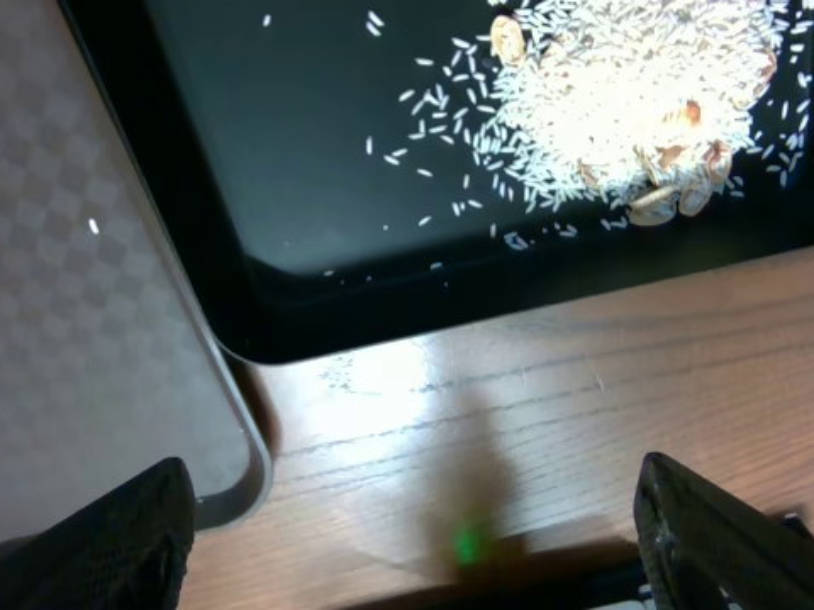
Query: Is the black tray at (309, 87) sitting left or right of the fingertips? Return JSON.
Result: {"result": "left"}
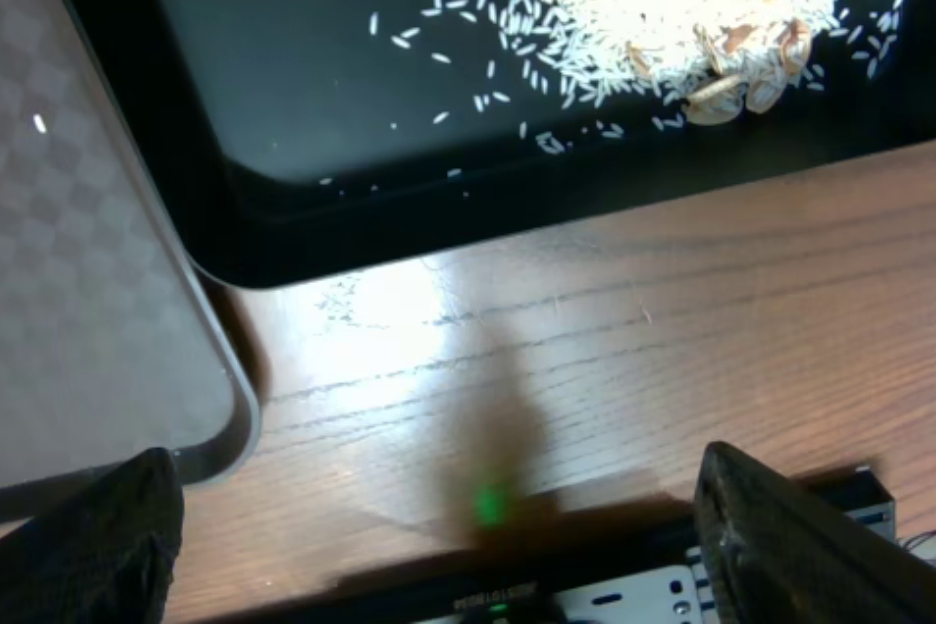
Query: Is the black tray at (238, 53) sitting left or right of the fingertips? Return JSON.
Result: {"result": "left"}
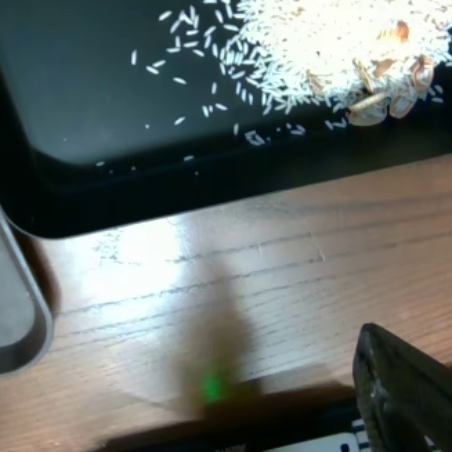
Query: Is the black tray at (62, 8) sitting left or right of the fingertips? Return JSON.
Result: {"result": "left"}
